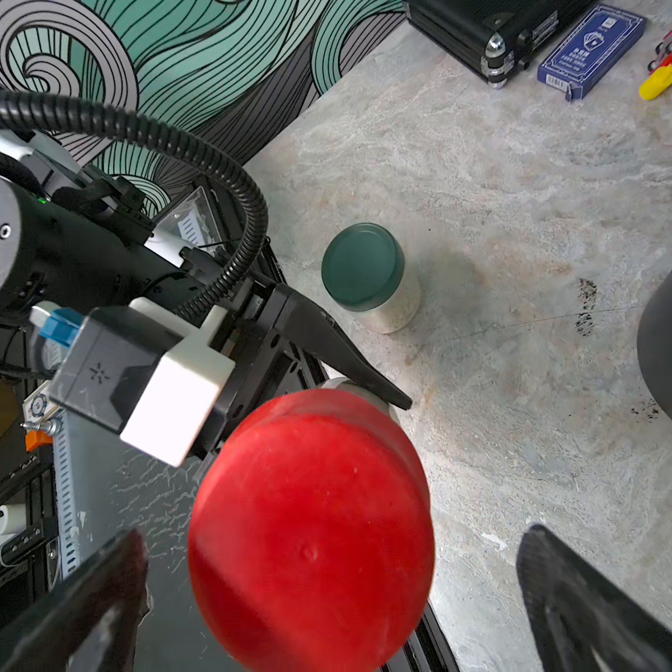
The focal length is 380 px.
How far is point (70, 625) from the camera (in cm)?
7.3
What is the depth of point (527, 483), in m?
0.362
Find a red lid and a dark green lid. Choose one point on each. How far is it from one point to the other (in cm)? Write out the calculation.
Red lid: at (311, 523), depth ≈ 8.9 cm
Dark green lid: at (363, 262), depth ≈ 36.9 cm
Offset in the image plane ≈ 11.4 cm
Depth offset = 36.9 - 8.9 = 28.0 cm
Total distance = √(offset in the image plane² + depth offset²) = √(11.4² + 28.0²) = 30.2 cm
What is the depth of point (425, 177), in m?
0.493
